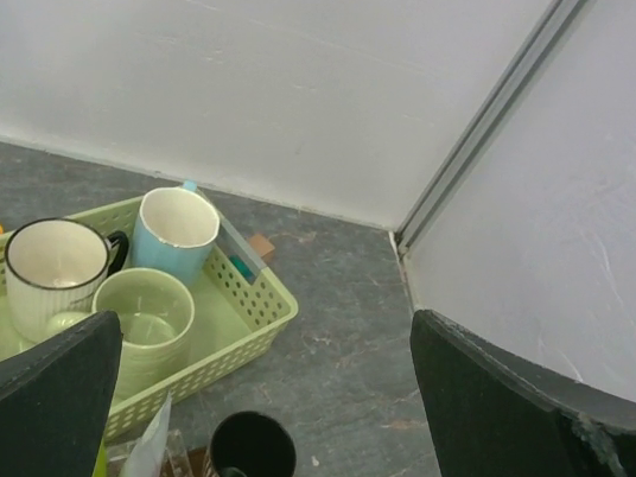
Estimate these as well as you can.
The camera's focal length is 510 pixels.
Question: Question for the scene: gripper goes 50mm ahead in its facing direction — is the dark mug at x=250, y=456 still beyond it? Reply YES or NO.
Answer: YES

Question: Question for the scene: gripper goes 300mm ahead in its facing direction — is the green basket at x=274, y=301 still beyond it? Reply YES or NO.
Answer: NO

Question: Question for the scene: gripper goes 480mm ahead in its facing direction — is the green mug at x=144, y=319 still beyond it? Reply YES or NO.
Answer: NO

